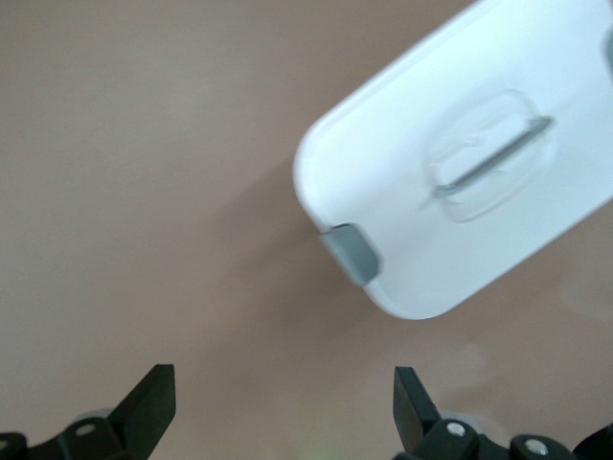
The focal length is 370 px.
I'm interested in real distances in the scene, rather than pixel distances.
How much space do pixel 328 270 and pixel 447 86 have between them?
281mm

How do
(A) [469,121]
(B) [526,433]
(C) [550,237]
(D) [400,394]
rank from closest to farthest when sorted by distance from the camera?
(D) [400,394]
(A) [469,121]
(C) [550,237]
(B) [526,433]

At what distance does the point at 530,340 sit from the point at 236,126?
575 millimetres

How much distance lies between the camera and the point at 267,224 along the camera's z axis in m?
0.487

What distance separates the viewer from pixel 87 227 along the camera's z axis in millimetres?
456

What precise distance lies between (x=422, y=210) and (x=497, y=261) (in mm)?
110

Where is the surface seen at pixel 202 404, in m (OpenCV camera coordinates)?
(-0.162, 0.259, 0.560)

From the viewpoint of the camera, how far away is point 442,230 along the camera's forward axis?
37.9 centimetres

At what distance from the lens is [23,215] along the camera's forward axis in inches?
17.35

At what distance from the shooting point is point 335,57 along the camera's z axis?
0.438 m

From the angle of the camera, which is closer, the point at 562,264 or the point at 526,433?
the point at 562,264

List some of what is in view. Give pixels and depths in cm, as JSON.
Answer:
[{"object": "box", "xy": [460, 220], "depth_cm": 37.8}]

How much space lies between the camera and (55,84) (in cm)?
40.5

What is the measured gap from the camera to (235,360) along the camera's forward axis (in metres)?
0.544

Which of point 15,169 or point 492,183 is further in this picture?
point 15,169

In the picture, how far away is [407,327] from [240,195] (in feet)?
1.056

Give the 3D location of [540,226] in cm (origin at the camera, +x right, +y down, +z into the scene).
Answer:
(24.5, -0.8, 39.1)

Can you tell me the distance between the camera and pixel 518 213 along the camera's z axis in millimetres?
383
